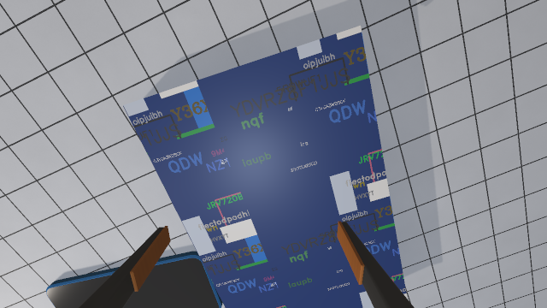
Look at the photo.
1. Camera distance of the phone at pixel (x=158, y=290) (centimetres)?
20.8cm
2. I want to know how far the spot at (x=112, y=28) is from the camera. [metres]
0.152m
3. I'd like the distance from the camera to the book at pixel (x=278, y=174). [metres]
0.166m
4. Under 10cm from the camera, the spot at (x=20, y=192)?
no
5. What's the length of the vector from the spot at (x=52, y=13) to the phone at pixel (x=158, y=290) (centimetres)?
24.0cm
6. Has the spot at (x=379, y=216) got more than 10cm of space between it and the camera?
yes
